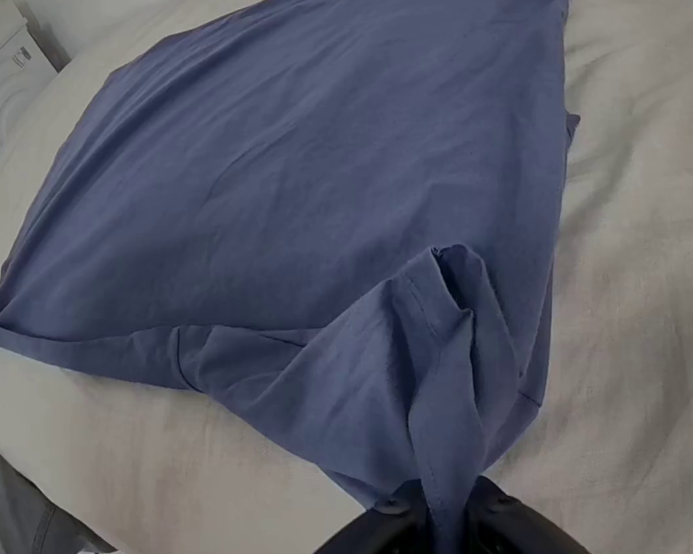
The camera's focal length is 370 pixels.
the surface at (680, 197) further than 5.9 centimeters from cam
yes
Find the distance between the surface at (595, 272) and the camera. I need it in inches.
5.3 inches
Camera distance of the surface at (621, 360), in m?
0.115 meters
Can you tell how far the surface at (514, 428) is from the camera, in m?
0.118 meters
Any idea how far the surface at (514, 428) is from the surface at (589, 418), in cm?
3.0 centimeters
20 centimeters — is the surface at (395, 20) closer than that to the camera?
no
